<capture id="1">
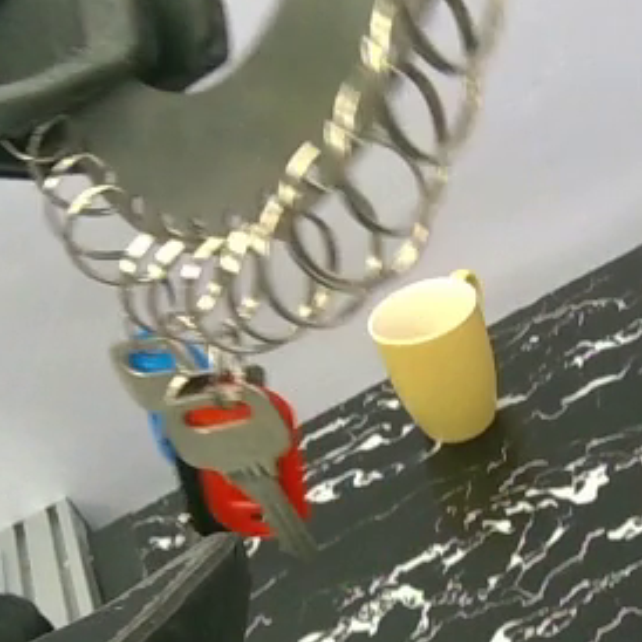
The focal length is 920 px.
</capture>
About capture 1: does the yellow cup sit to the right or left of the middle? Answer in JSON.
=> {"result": "right"}
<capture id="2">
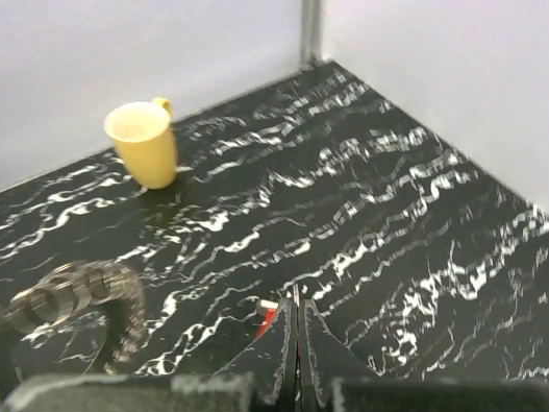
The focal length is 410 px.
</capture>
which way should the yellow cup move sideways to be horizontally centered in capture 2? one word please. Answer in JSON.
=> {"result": "right"}
